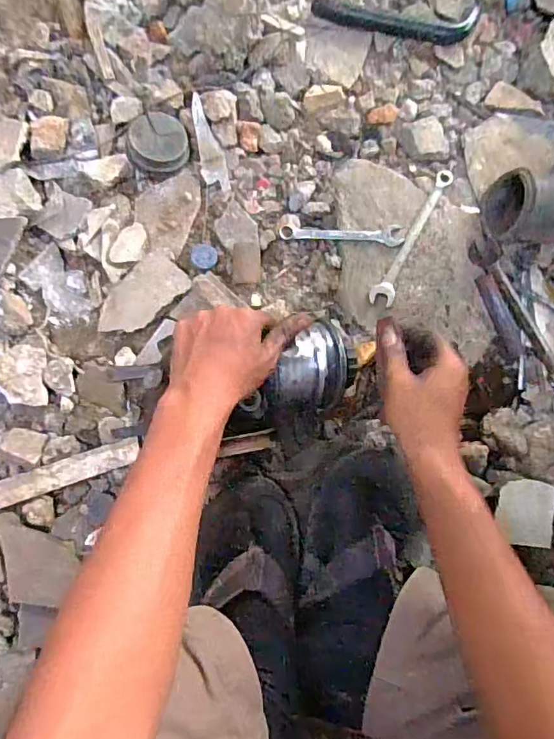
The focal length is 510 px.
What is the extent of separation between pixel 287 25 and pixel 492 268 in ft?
1.254

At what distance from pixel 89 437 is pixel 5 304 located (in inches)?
6.76

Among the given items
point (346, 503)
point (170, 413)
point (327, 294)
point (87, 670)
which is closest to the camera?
point (87, 670)

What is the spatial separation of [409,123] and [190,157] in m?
0.272

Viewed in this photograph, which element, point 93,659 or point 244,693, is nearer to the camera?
point 93,659

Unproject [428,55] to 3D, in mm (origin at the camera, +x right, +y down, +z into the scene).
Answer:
(192, -399, 644)

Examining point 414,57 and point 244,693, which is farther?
point 414,57

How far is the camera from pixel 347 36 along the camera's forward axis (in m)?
0.636

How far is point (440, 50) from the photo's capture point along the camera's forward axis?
25.28 inches

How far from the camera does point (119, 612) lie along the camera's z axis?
27.6 cm

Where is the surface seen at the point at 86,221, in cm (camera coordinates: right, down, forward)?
(-21.6, -16.9, 57.3)

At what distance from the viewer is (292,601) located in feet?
1.522

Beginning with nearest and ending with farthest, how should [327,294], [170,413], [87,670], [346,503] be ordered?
[87,670] → [170,413] → [346,503] → [327,294]

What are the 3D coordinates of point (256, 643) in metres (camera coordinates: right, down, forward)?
(-0.018, 0.233, 0.431)

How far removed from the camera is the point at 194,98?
0.600 m

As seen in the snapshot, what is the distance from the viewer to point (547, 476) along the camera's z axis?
1.835ft

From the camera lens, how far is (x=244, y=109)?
60.5 centimetres

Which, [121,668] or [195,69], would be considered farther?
[195,69]

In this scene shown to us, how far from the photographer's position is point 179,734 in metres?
0.342

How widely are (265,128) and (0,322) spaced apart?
38.1cm

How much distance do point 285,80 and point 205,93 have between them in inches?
4.08

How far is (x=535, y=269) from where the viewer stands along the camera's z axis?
1.995 feet

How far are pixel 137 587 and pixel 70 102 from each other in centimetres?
54.9
